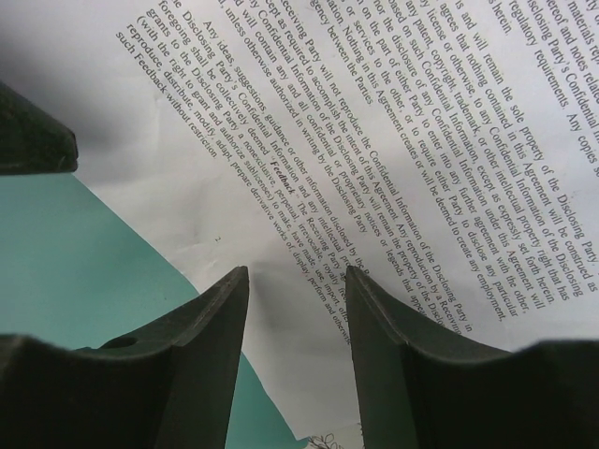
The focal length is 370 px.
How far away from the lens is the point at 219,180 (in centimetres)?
15.7

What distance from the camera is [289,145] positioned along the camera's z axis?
14.4 cm

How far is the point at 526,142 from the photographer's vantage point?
121mm

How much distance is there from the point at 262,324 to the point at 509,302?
10.2cm

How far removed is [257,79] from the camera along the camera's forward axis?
0.466ft

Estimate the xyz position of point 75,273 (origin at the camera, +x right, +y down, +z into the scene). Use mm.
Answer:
(-121, 24, 196)

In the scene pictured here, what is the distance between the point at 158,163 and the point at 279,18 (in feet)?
0.26

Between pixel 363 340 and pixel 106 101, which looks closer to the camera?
pixel 363 340

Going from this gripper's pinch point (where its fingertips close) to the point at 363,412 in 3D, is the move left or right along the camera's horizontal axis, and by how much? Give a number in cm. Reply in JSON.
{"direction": "right", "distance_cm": 2.0}

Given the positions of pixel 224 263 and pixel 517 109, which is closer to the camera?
pixel 517 109

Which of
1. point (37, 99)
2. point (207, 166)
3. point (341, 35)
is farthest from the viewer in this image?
point (37, 99)

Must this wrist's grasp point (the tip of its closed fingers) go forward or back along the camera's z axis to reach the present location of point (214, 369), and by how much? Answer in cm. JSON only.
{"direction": "back", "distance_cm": 5.7}

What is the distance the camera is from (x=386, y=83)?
129 mm

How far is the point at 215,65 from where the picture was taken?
145mm

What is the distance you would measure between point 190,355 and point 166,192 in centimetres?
11.0

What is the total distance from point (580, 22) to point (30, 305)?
11.16 inches

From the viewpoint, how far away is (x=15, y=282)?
0.692ft

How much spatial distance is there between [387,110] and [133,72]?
0.11 metres

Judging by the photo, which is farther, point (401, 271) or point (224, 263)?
point (224, 263)

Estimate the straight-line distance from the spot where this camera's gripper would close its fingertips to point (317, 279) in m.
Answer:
0.01

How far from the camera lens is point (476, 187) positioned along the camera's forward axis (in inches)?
5.05

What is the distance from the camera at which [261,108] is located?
0.14 metres

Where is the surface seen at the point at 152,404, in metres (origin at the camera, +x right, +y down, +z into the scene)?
(-0.022, 0.027, 0.055)

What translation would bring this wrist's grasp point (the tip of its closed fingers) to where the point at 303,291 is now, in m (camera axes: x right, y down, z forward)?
(0.003, 0.008, 0.009)

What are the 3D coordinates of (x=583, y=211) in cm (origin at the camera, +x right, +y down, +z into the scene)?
(9.4, -0.6, 12.1)

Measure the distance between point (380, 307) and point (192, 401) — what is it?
52mm

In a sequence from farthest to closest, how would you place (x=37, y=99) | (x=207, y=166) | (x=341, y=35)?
(x=37, y=99)
(x=207, y=166)
(x=341, y=35)
